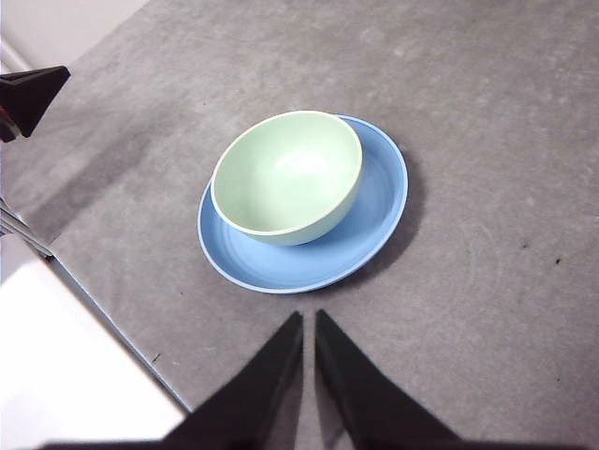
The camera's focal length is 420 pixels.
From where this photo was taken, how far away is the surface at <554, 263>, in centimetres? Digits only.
31.1

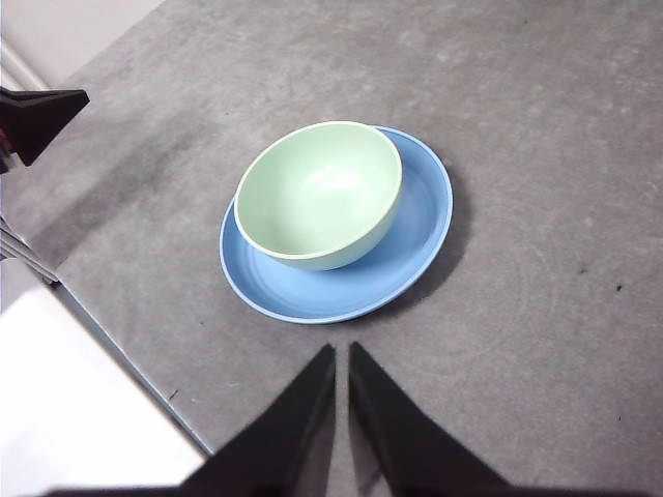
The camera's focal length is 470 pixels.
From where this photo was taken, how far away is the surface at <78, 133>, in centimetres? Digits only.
60.8

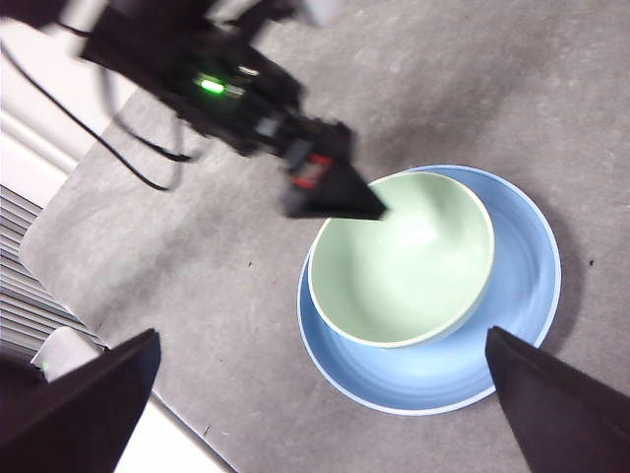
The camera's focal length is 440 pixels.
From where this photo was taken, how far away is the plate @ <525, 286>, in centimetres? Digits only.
31.5

